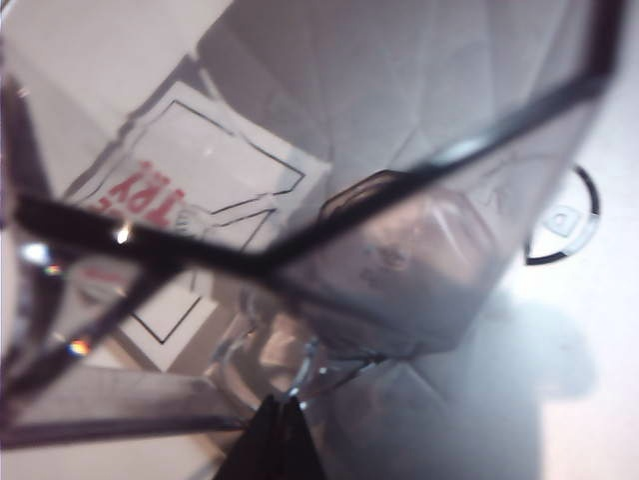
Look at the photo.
> What's the depth to the spot at pixel 110,31? Answer in centimeters. Reply in plain English.
I'd estimate 26.9 cm.
> Does the gap between the lens and the spot at pixel 205,47 exceed 50 cm?
no
> Checking: how far is the spot at pixel 70,171 from my camera right now? Answer in centimeters. Reply in plain English.
22.6 cm or so.
